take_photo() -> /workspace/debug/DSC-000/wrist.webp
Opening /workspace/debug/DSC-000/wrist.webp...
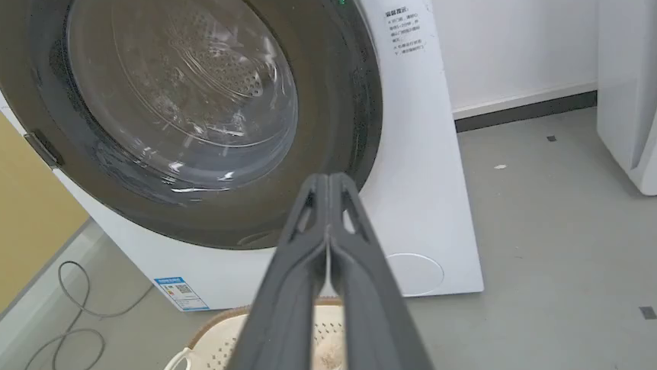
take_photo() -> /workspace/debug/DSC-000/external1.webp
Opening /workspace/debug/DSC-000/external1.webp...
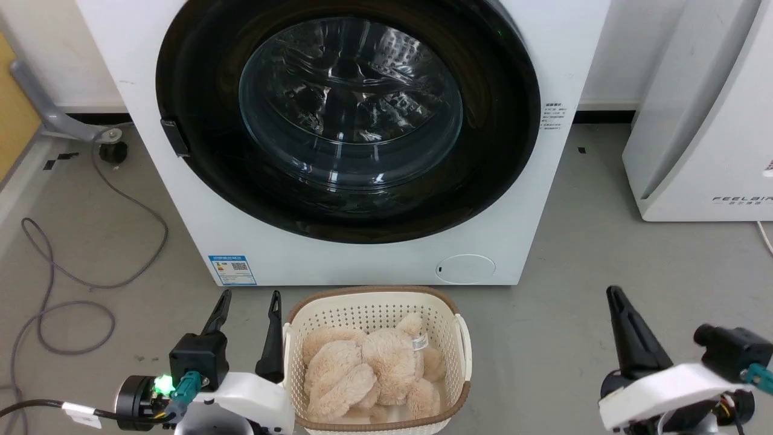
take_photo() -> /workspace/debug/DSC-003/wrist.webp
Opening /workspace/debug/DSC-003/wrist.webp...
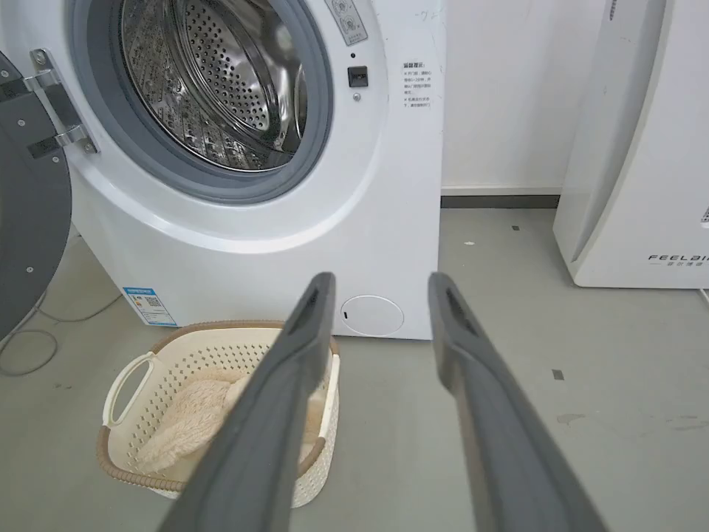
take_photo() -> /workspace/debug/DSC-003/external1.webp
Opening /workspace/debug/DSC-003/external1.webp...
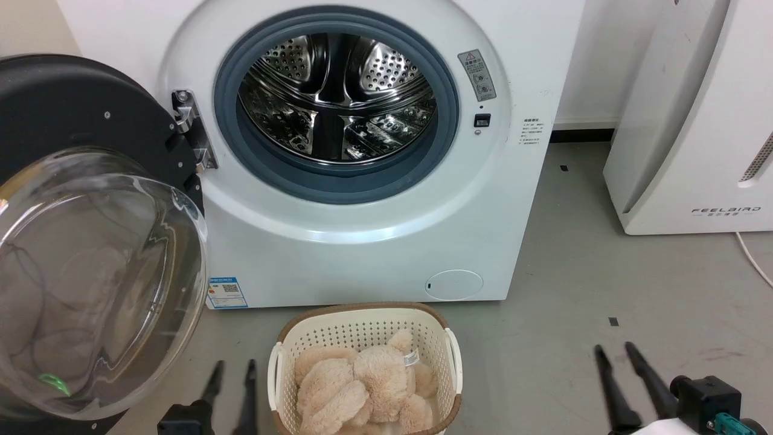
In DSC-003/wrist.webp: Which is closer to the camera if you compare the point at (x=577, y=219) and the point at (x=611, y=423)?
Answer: The point at (x=611, y=423)
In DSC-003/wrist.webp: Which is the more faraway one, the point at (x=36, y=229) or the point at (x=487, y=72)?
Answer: The point at (x=487, y=72)
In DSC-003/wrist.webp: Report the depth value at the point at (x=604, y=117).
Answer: 59 cm
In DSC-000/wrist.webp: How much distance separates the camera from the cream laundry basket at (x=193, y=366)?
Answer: 56 cm
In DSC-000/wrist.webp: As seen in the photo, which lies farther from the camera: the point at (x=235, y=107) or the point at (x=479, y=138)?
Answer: The point at (x=479, y=138)
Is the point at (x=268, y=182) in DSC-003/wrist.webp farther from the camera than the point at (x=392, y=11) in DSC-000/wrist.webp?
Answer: Yes
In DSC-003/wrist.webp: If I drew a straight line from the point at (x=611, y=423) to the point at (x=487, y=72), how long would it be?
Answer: 74 cm
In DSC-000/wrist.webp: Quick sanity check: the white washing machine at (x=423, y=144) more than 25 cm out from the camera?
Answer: Yes
